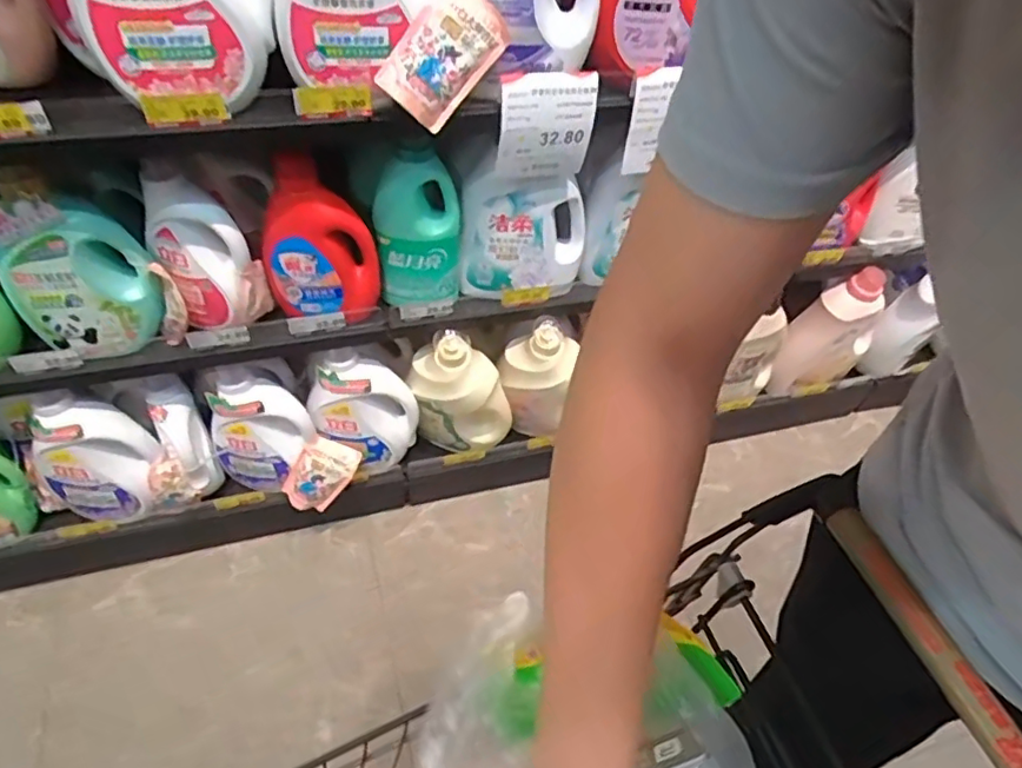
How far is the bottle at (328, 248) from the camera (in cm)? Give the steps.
Endpoints: (306, 154), (306, 316)
Real size: about 25.7 cm
Apparent size = 316 - 154 = 162 px
Focal length: about 660 px
Depth = focal length * real size / apparent size = 660 * 25.7 / 162 = 104.7 cm
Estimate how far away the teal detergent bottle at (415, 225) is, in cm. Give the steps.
Endpoints: (406, 146), (424, 305)
Real size: about 26.3 cm
Apparent size = sqrt((424 - 406)^2 + (305 - 146)^2) = 160 px
Depth = focal length * real size / apparent size = 660 * 26.3 / 160 = 108.5 cm
